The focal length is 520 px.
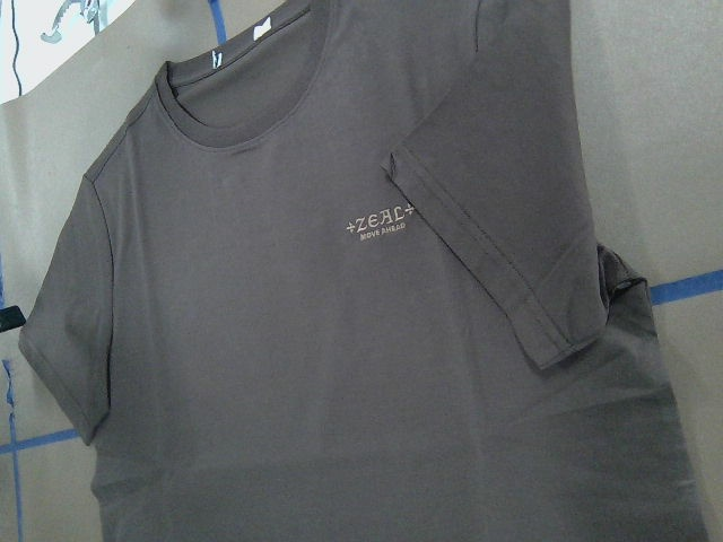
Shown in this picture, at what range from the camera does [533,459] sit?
304mm

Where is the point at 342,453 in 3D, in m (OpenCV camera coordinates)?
(-0.014, 0.130, 0.368)

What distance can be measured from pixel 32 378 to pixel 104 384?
0.131m

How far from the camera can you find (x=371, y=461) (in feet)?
1.169

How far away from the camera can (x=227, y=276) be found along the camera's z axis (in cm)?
43.5

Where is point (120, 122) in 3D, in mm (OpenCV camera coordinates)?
(-243, -147, 524)

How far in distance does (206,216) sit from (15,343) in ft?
1.065

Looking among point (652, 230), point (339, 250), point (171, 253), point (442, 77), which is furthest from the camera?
point (171, 253)

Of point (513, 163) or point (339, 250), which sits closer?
point (513, 163)

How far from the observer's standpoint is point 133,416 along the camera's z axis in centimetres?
48.1

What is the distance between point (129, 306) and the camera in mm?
496

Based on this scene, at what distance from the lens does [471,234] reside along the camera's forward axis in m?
0.331

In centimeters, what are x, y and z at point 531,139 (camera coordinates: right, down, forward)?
(10.2, -7.9, 31.8)

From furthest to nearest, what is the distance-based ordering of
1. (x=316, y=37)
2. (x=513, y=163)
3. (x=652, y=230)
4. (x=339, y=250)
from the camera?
(x=316, y=37)
(x=339, y=250)
(x=513, y=163)
(x=652, y=230)

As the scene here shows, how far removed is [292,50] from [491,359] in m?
0.285

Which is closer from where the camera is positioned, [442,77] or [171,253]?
[442,77]

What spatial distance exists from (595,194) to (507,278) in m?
0.068

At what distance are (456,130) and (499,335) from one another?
0.135 metres

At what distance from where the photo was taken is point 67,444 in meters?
0.532

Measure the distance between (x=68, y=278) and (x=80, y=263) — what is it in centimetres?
2.6

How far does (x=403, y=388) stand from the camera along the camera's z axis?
1.141 ft

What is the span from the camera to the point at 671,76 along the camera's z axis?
0.282 m

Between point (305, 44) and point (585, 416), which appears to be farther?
point (305, 44)
